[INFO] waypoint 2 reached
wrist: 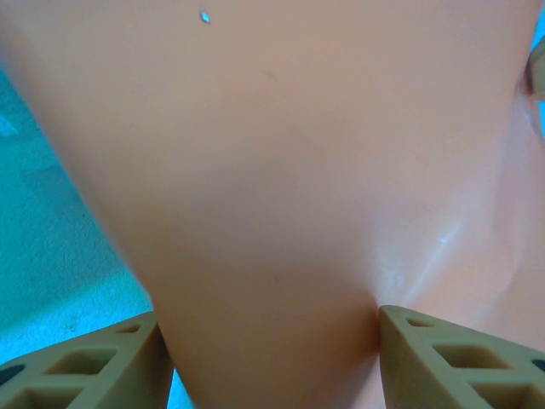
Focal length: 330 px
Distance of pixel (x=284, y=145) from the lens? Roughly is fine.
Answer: 0.10 metres.
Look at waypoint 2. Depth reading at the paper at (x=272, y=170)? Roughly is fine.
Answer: 0.09 metres.
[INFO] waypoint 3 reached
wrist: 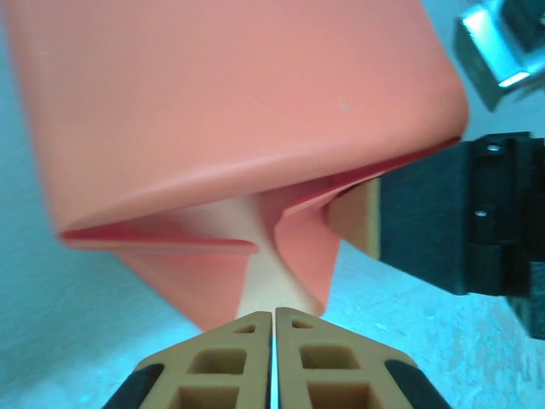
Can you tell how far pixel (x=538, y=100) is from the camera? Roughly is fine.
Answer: 0.30 metres.
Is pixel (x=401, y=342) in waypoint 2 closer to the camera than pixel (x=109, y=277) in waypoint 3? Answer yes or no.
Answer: Yes.
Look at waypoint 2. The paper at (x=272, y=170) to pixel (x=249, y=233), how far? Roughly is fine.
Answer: 0.02 metres.
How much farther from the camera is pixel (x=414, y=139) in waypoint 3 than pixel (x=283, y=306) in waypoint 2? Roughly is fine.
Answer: 0.05 metres.
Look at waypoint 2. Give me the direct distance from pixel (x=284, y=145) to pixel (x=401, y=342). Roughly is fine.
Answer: 0.06 metres.
